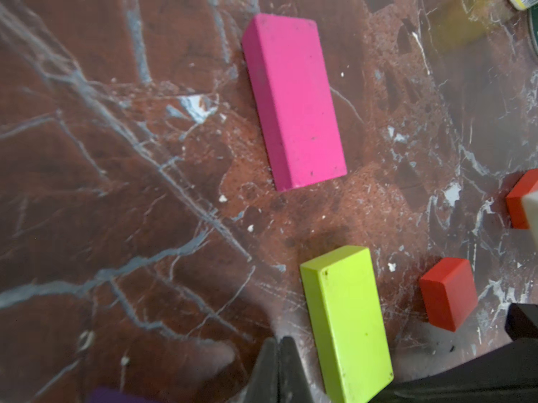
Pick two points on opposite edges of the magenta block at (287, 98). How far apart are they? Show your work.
Actual size: about 3.1 cm
Opposite edges: (257, 105), (330, 89)
Apparent size = sqrt((330 - 257)^2 + (105 - 89)^2) = 75 px
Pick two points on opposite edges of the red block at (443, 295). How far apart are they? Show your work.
Actual size: about 3.3 cm
Opposite edges: (424, 301), (475, 287)
Apparent size = sqrt((475 - 424)^2 + (301 - 287)^2) = 53 px
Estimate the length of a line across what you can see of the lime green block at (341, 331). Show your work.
Actual size: about 3.2 cm
Opposite edges: (314, 337), (383, 323)
Apparent size = sqrt((383 - 314)^2 + (337 - 323)^2) = 70 px
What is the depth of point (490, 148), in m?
0.198
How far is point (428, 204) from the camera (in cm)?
15.4
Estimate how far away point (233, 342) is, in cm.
9.2
